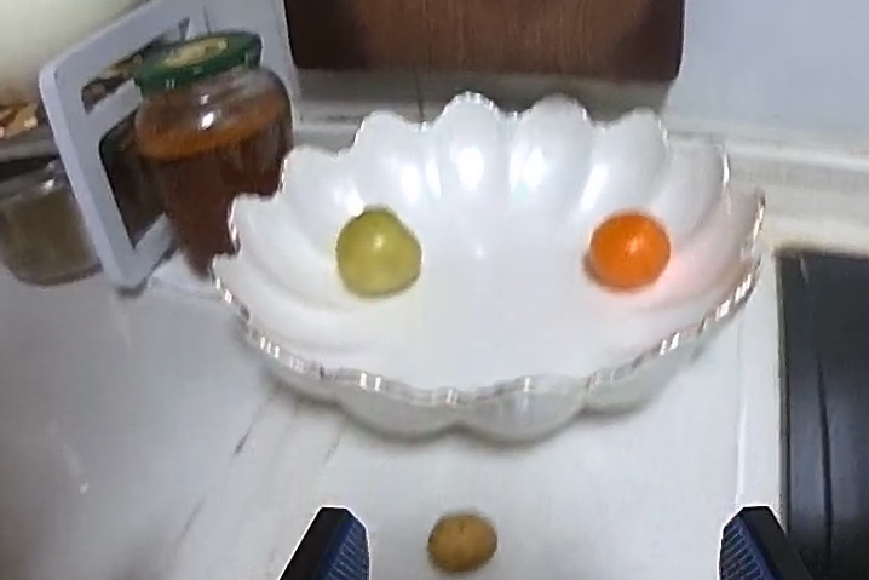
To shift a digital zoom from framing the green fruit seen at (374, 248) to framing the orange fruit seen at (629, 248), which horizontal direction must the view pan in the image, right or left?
right
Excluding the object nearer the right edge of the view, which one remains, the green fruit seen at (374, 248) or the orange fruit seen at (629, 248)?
the green fruit
